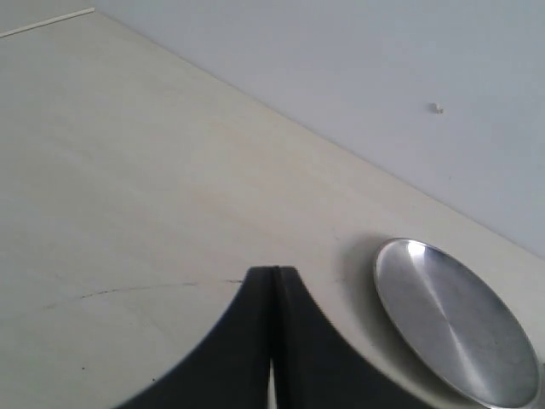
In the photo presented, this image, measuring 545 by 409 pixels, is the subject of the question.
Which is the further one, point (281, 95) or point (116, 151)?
point (281, 95)

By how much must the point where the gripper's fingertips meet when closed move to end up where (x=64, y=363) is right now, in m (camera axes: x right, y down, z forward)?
(-0.124, 0.073, 0.131)

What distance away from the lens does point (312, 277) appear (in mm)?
402

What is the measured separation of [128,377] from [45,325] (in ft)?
0.20

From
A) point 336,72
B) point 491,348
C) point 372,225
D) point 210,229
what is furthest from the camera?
point 336,72

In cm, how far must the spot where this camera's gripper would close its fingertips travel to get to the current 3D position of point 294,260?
29.3

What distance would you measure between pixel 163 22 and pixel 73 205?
388mm

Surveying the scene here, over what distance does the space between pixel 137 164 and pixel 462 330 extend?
1.231 ft

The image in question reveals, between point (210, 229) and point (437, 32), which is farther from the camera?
point (437, 32)

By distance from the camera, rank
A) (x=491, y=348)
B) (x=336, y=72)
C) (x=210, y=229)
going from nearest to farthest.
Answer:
(x=210, y=229) → (x=491, y=348) → (x=336, y=72)

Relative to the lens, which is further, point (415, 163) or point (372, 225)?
point (415, 163)

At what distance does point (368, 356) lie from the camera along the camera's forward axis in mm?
358

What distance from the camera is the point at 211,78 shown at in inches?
25.35

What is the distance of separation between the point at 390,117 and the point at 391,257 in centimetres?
24.1

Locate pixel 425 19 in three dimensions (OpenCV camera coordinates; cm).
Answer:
(19.7, -21.2, 54.0)

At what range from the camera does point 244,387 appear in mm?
63

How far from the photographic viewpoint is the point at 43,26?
0.54 m

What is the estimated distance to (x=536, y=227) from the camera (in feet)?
2.15

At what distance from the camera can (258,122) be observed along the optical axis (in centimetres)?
60.2

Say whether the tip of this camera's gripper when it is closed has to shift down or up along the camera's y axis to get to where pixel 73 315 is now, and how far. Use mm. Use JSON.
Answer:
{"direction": "down", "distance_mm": 52}

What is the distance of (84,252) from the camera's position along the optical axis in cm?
31.3

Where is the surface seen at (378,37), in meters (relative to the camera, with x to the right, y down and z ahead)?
(0.144, -0.199, 0.565)

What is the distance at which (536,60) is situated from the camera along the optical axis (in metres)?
0.53

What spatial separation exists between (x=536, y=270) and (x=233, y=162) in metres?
0.49

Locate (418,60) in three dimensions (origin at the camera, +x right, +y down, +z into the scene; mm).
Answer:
(199, -168, 569)

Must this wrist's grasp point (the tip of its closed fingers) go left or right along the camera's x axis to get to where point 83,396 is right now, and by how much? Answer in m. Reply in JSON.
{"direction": "left", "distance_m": 0.108}
